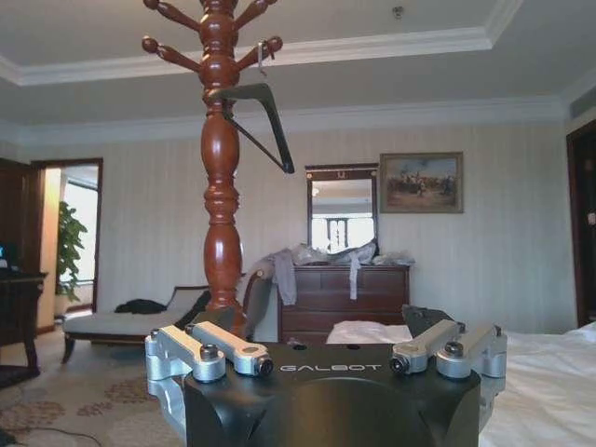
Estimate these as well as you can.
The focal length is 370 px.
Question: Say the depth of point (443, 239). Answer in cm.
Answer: 362.6 cm from the camera.

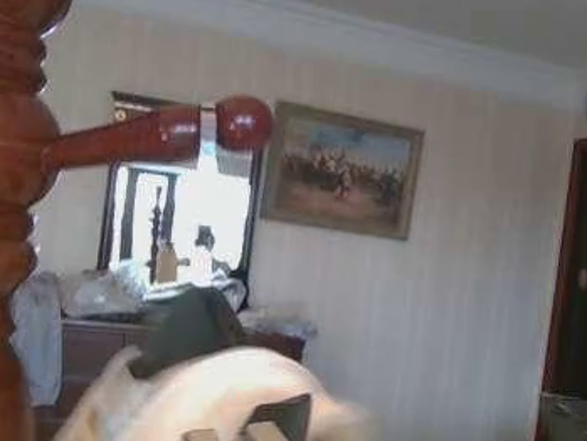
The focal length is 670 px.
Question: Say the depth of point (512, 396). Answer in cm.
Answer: 372.5 cm from the camera.

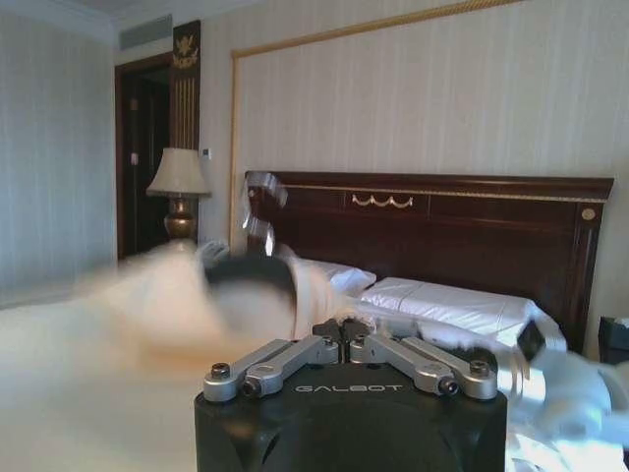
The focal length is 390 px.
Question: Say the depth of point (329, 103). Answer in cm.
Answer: 225.1 cm from the camera.

